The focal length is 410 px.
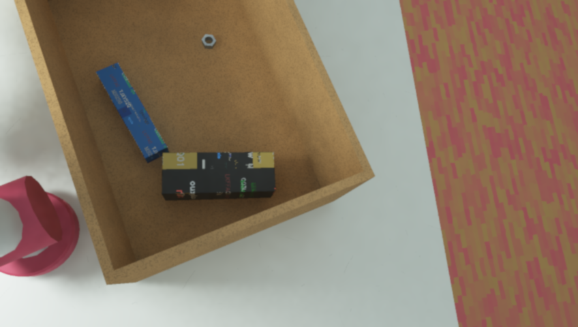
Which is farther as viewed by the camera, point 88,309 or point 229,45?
point 229,45

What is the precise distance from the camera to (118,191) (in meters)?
0.76

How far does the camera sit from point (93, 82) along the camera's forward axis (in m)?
0.81

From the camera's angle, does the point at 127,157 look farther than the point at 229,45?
No

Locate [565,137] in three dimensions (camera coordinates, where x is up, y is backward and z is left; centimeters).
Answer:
(13.4, -212.1, -141.3)

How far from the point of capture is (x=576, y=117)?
216.7 centimetres

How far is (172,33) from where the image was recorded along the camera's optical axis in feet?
2.84

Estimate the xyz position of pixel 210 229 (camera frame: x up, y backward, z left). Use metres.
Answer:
(-0.124, -0.776, 0.147)

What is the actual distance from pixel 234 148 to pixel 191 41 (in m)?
0.25

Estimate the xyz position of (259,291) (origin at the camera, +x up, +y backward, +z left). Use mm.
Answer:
(-236, -767, 55)

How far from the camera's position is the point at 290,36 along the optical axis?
2.344ft

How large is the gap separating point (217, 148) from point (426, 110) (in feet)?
4.78

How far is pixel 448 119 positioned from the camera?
2019 millimetres

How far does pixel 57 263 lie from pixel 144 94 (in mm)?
346

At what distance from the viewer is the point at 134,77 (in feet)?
2.71

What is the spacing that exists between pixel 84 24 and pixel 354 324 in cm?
79.4

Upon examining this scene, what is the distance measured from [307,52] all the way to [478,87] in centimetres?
172.0

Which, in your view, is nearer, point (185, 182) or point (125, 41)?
point (185, 182)

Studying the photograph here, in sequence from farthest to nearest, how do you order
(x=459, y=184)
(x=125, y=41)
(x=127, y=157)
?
1. (x=459, y=184)
2. (x=125, y=41)
3. (x=127, y=157)

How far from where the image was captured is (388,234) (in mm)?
842

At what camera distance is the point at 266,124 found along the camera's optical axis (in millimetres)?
852

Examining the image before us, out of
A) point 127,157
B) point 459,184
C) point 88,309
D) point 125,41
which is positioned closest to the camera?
point 88,309

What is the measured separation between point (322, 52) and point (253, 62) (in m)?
0.16
